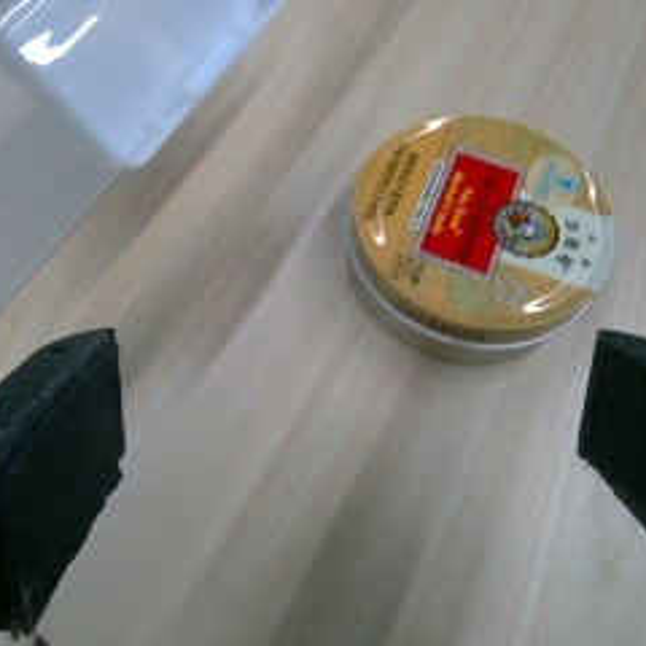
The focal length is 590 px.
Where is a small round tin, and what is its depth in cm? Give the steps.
Location: (477, 238)
Opposite edges: (351, 236), (612, 236)
Size in pixels = 612 - 351 = 261 px
Real size ≈ 6.8 cm
Depth = focal length · real size / size in pixels = 590 · 6.8 / 261 = 15.4 cm
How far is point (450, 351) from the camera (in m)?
0.154
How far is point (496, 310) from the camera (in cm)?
14.2
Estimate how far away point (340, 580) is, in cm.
13.8
